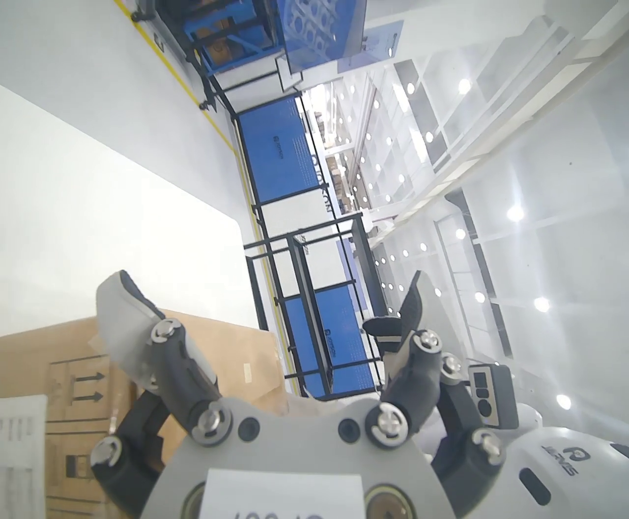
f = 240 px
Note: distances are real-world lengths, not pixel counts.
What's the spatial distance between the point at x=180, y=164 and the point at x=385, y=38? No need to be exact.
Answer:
3.1 m
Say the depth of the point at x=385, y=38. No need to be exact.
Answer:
2.9 m
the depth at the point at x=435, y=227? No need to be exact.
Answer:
5.2 m
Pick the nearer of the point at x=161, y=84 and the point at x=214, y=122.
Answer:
The point at x=161, y=84
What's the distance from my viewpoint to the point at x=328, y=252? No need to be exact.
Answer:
3.3 m
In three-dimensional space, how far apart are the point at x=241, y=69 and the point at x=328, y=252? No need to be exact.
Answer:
2.5 m
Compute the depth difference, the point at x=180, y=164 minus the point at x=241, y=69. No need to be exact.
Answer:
-1.0 m
